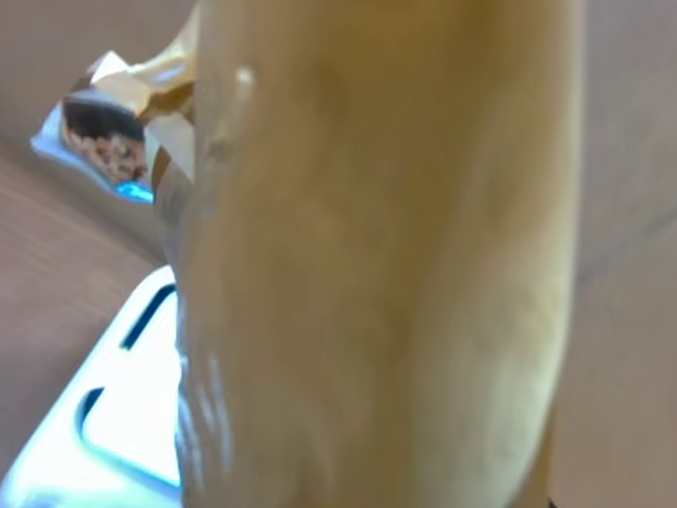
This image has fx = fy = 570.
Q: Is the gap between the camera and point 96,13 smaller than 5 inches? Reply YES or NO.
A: NO
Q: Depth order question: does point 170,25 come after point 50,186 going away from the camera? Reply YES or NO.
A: NO
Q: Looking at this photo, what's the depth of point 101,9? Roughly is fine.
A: 12 inches
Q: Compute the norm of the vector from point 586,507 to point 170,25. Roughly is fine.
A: 15 inches
